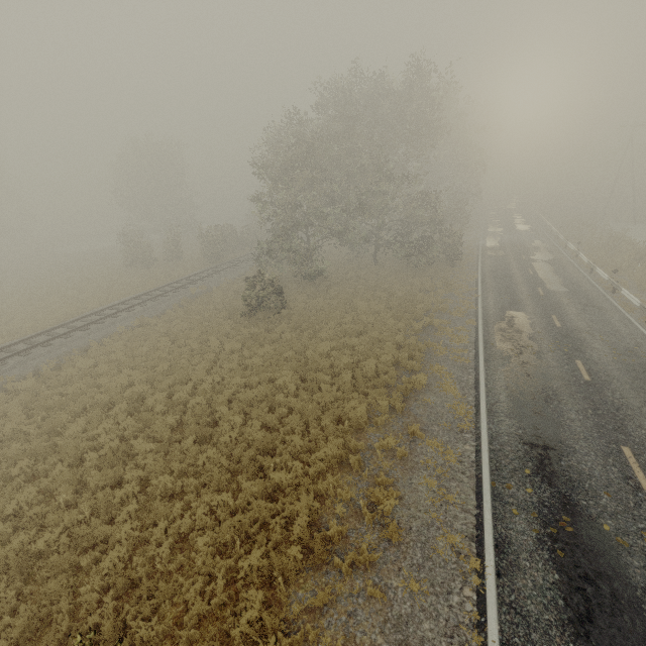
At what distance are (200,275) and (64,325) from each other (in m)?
11.9

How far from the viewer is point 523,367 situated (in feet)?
43.7

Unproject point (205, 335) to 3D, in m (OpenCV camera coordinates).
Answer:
(-6.57, 0.70, 18.05)

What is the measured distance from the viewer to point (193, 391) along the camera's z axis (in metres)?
13.5

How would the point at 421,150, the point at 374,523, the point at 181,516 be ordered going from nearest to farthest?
the point at 374,523
the point at 181,516
the point at 421,150

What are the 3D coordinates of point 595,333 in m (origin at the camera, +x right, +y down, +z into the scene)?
(13.14, 0.51, 15.60)

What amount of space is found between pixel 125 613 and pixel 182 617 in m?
1.17

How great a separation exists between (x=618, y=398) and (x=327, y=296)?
53.6 ft

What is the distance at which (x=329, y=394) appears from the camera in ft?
40.0

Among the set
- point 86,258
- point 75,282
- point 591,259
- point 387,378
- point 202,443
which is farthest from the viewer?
point 86,258

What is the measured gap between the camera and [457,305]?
20.7 m

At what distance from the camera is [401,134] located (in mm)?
24328

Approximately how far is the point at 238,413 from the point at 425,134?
23.2 m

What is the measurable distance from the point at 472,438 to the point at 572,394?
454 centimetres

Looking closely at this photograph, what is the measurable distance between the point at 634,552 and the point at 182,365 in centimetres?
1610

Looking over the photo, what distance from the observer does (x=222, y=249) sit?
34.2 m

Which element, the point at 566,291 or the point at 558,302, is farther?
the point at 566,291

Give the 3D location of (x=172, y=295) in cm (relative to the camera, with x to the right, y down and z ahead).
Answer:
(-1150, -211, 2461)

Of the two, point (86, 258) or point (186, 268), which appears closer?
point (186, 268)

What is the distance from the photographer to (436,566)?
700 centimetres
